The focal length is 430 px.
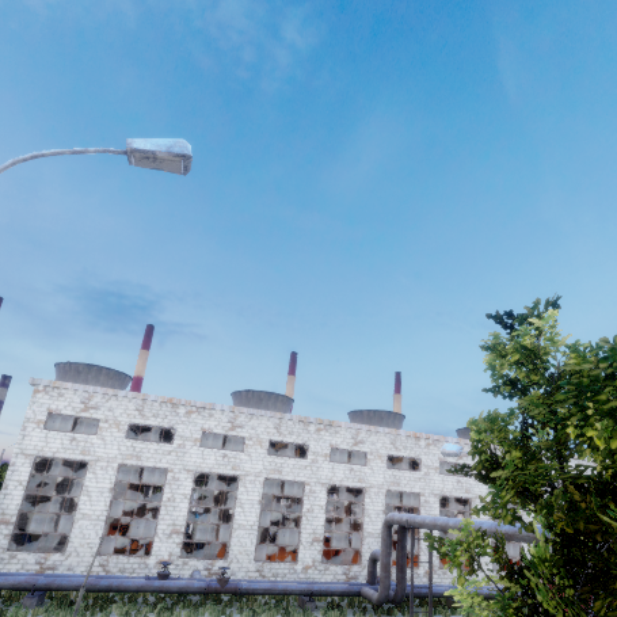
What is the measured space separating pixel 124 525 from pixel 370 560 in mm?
22504

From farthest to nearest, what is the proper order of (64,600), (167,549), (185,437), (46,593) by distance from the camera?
1. (185,437)
2. (167,549)
3. (46,593)
4. (64,600)

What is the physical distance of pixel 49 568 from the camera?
23.5 m

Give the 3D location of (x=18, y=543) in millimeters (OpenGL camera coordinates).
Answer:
(-18515, -15309, -27559)

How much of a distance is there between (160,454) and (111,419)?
372cm

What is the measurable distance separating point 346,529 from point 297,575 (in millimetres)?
20190

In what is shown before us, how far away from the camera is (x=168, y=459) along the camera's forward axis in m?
27.3

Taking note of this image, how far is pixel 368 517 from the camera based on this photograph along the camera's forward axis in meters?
29.0

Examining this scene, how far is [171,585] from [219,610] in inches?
116

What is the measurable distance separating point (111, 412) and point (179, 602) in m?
11.9

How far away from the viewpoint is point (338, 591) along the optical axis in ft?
74.4

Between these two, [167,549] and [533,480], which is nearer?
[533,480]

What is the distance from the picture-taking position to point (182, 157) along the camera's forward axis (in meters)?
6.68

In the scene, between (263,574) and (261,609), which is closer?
(261,609)

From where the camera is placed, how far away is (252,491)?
2776cm

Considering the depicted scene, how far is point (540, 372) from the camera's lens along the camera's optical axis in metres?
8.12

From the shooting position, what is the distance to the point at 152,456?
27083 mm

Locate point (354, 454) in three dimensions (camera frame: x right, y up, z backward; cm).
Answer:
(519, -1656, -4612)

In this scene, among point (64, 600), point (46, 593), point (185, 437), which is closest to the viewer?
point (64, 600)

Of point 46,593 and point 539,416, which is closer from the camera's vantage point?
point 539,416

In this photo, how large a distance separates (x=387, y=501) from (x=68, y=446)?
35.1 metres

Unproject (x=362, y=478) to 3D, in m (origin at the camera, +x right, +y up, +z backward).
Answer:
(3.99, -12.52, -30.03)

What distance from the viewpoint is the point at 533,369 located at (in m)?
8.83
